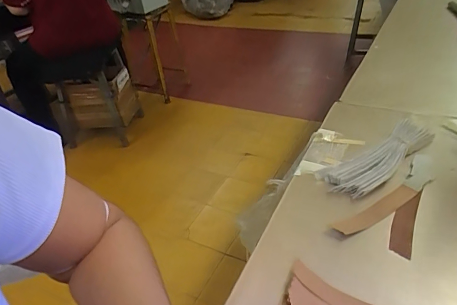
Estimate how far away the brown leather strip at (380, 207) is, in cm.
47.7
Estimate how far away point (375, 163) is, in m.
0.551
